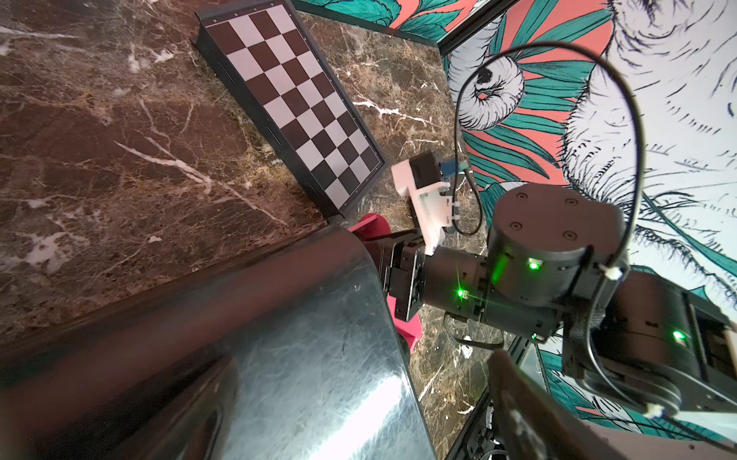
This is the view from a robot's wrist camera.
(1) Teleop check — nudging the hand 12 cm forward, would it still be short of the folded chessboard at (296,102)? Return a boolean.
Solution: True
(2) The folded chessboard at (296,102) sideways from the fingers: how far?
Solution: 8 cm to the left or so.
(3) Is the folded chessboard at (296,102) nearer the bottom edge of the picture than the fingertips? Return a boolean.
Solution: False.
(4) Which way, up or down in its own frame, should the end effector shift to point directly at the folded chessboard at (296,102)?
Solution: Move the gripper up.
